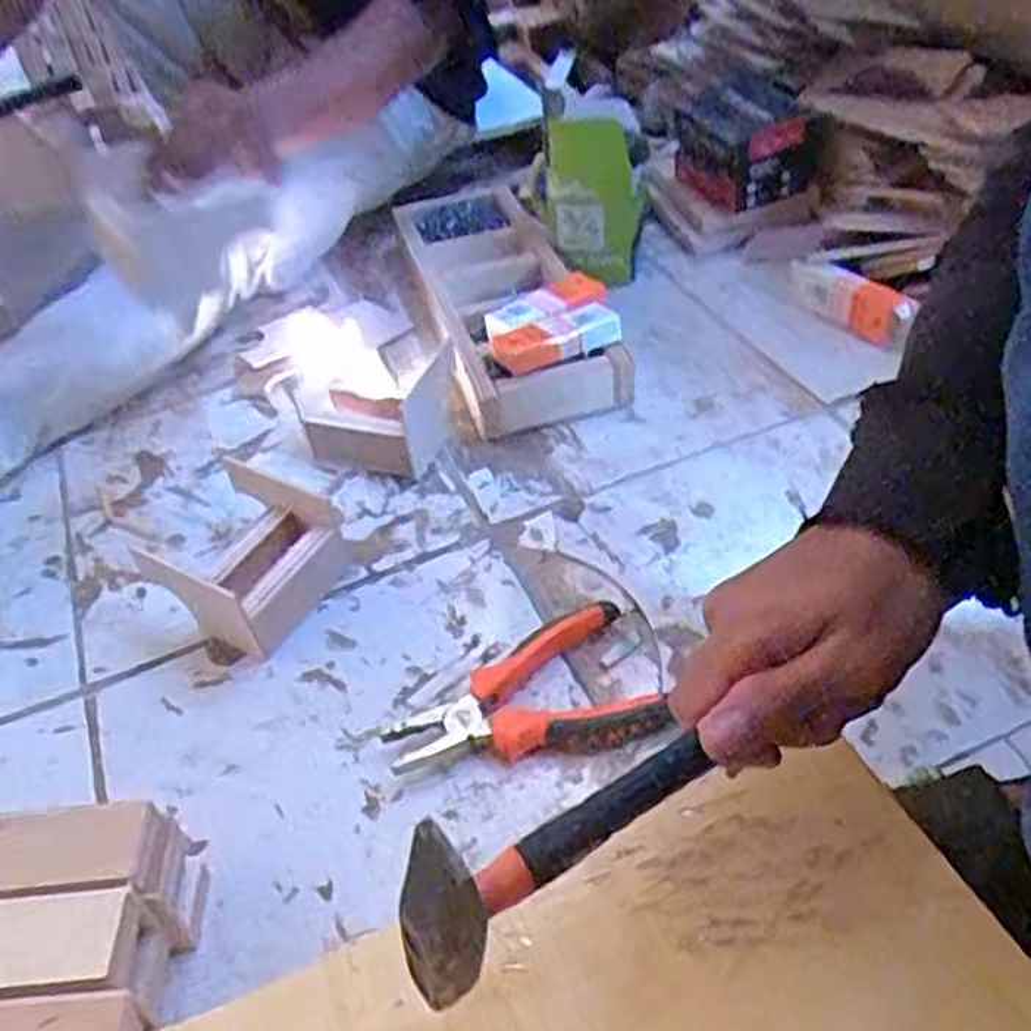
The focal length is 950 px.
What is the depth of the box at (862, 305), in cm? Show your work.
Edges: (791, 276), (909, 329)
Actual size parallel to the image plane ≈ 11.9 cm
Apparent size = √((909 - 791)² + (329 - 276)²) = 129 px
Distance = focal length · actual size / apparent size = 950 · 11.9 / 129 = 87.6 cm
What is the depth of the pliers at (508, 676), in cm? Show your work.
Edges: (382, 734), (609, 627)
Actual size parallel to the image plane ≈ 15.6 cm
Apparent size = √((609 - 382)² + (734 - 627)²) = 251 px
Distance = focal length · actual size / apparent size = 950 · 15.6 / 251 = 59.0 cm
